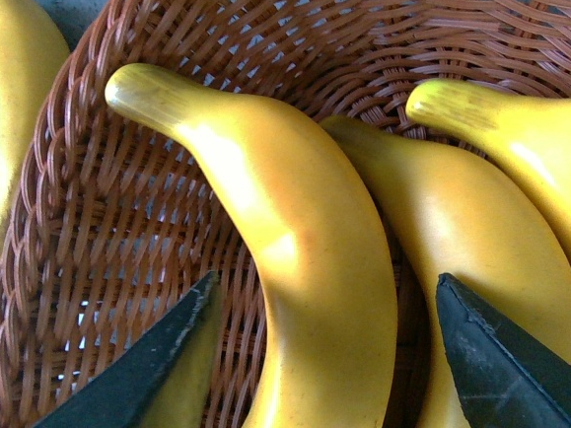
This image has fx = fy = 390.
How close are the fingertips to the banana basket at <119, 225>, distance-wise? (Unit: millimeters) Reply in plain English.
I estimate 77 mm.
